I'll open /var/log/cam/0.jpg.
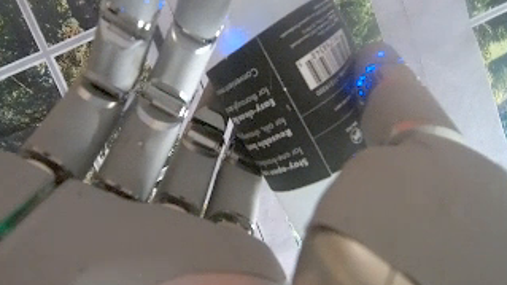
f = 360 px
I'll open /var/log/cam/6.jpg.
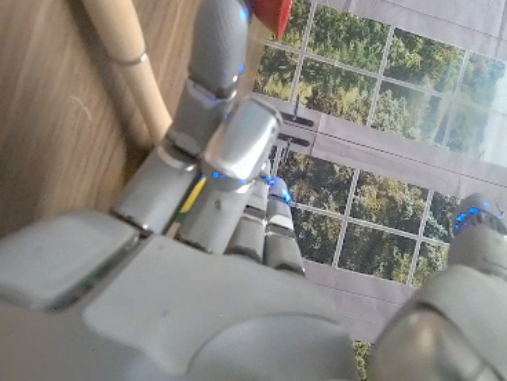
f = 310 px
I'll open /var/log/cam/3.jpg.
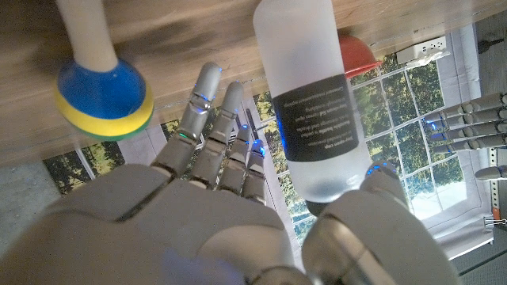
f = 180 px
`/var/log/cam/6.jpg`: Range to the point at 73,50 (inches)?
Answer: About 5.3 in
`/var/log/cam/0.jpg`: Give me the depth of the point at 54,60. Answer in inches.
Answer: About 17.3 in
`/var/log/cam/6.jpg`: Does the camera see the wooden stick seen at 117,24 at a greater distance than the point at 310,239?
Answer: No
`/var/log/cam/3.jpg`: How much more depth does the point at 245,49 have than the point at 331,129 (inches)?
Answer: About 3.1 in
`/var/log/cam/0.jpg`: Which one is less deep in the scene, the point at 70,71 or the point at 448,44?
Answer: The point at 70,71
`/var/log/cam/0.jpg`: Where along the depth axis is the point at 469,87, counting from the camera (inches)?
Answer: About 23.2 in
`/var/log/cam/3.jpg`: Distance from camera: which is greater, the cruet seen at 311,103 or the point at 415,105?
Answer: The point at 415,105
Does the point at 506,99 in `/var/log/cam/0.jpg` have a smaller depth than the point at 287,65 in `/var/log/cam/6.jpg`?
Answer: Yes
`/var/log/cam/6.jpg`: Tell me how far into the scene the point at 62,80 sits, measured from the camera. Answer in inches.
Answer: About 5.3 in
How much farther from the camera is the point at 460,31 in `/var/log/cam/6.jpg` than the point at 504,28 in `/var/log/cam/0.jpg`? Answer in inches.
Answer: 3.6 in
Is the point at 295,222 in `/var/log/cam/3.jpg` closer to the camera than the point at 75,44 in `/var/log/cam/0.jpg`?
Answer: No
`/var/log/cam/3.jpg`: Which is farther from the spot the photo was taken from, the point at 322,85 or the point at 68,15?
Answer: The point at 322,85
